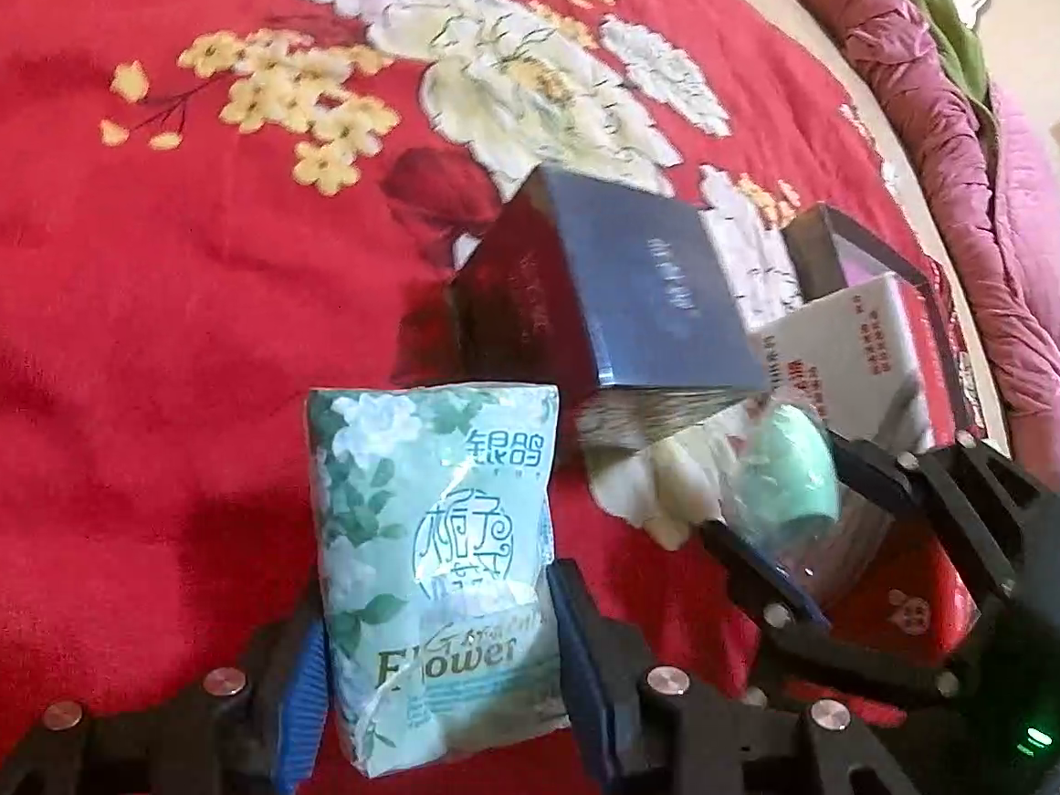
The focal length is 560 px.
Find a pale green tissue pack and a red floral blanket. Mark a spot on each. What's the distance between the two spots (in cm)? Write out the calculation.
Pale green tissue pack: pixel (432, 514), depth: about 9.8 cm
Red floral blanket: pixel (178, 172), depth: about 15.9 cm
Difference across the image: about 13.5 cm
Depth difference = 15.9 - 9.8 = 6.1 cm
Straight-line distance = sqrt(difference across the image^2 + depth difference^2) = sqrt(13.5^2 + 6.1^2) = 14.8 cm
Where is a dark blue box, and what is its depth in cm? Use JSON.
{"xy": [593, 291], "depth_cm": 14.2}
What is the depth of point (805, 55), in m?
0.467
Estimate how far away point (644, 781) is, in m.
0.064
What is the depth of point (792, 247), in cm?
30.1
